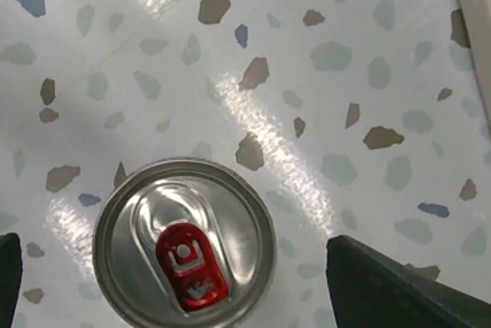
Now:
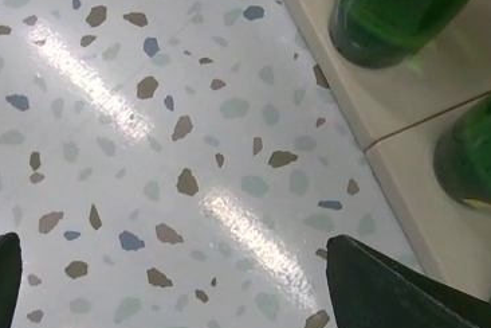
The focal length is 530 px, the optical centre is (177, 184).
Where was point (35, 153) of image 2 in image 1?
[49, 81]
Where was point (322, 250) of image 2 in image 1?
[411, 266]
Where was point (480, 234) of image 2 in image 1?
out of view
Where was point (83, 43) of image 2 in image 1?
out of view
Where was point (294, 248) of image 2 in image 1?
hidden
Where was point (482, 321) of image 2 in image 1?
on the gripper
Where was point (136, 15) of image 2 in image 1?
out of view
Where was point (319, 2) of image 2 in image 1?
out of view
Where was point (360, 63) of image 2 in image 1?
out of view
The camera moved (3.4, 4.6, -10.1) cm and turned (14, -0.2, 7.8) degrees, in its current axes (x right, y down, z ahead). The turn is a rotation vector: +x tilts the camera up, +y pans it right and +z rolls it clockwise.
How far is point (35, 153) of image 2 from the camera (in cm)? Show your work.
Match in image 1: (49, 81)
Lens distortion: small
Corrected for the turn = (49, 81) rotated by (-14, 0.2, -7.8) degrees = (49, 229)
Shift in y = 229 - 153 = 76 px
Pixels from centre = 229 - 184 = 45 px
Depth = (focal length · move down - pixels from centre · move ahead) / shift = (530 · 4.6 - 45 · (-10.1)) / 76 = (2438 - (-454.5)) / 76 = 2892.5 / 76 = 38.1 cm
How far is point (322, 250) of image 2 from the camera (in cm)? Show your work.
Match in image 1: (411, 266)
Lens distortion: small
Corrected for the turn = (411, 266) rotated by (-14, 0.2, -7.8) degrees = (447, 370)
Shift in x = 447 - 322 = 125 px
Pixels from centre = 447 - 177 = 270 px
Depth = (focal length · move right - pixels from centre · move ahead) / shift = (530 · 3.4 - 270 · (-10.1)) / 125 = (1802 - (-2727)) / 125 = 4529 / 125 = 36.2 cm
